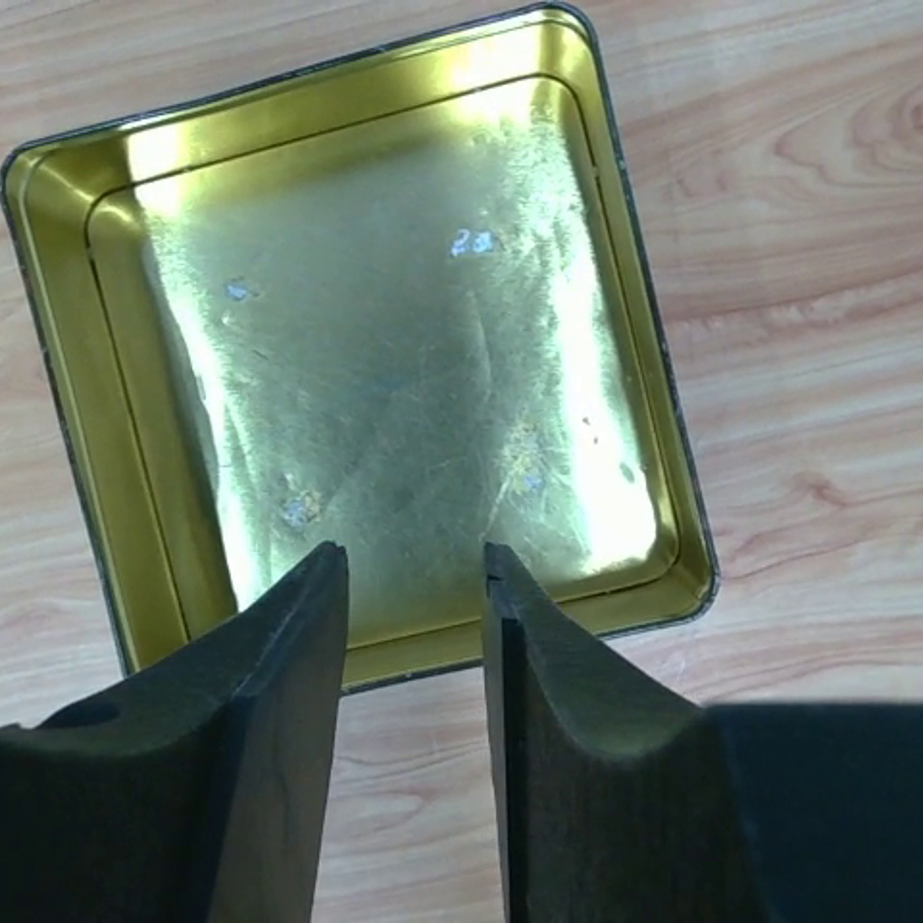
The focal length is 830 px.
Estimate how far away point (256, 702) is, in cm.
7.9
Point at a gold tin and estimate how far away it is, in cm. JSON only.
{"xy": [331, 258], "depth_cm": 27.4}
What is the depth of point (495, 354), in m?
0.27
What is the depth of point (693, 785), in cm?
3.7
